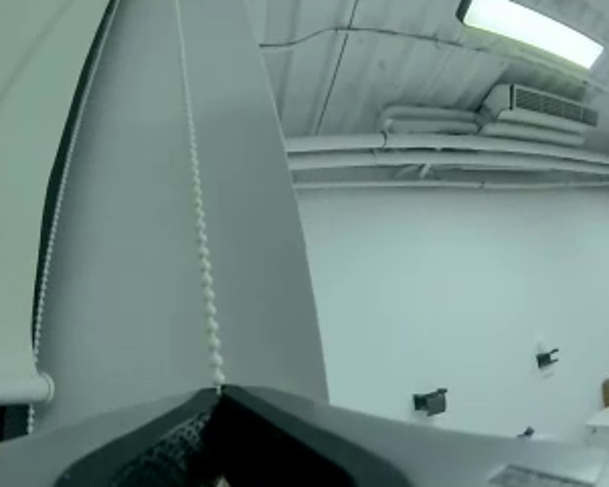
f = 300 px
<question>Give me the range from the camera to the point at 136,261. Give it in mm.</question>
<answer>220 mm.</answer>
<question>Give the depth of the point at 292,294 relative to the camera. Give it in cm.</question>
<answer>24.0 cm.</answer>
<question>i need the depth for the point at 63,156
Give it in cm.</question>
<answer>23.9 cm.</answer>
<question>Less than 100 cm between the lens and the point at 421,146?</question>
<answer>No.</answer>
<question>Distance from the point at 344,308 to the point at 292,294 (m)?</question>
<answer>1.625 m.</answer>
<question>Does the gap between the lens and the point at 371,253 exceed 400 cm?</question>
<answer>No.</answer>
